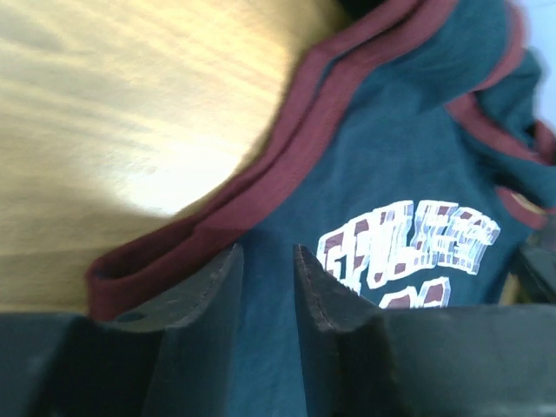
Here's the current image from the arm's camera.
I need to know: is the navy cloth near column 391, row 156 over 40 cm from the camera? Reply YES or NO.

NO

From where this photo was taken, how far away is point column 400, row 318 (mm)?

33 mm

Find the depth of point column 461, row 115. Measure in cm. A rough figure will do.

25 cm

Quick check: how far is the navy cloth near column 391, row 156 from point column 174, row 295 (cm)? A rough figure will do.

17 cm

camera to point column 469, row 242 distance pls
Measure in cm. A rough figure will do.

31 cm

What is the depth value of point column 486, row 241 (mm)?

333 mm

